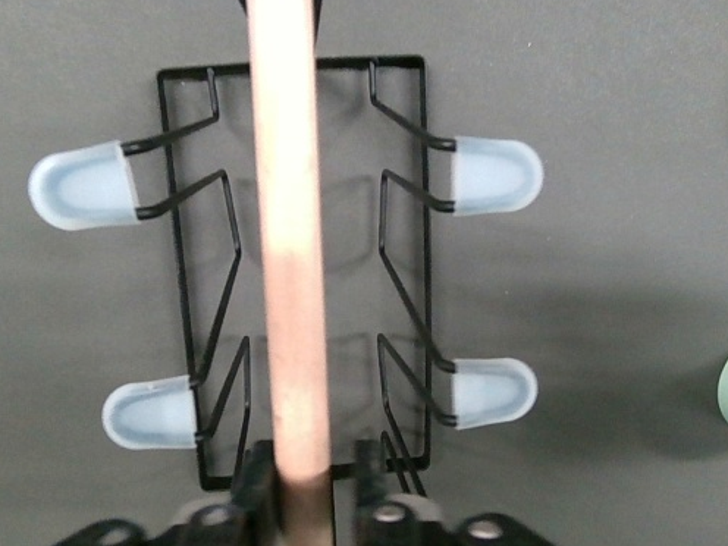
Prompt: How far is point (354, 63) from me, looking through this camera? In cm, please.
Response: about 29.0 centimetres

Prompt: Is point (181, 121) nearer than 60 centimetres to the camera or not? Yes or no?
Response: yes

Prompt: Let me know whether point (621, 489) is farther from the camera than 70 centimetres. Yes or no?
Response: no

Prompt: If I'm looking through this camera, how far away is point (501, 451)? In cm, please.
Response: about 34.3 centimetres

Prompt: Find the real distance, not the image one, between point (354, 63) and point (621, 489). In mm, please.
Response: about 303 millimetres

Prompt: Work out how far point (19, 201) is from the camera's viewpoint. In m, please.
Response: about 0.288 metres

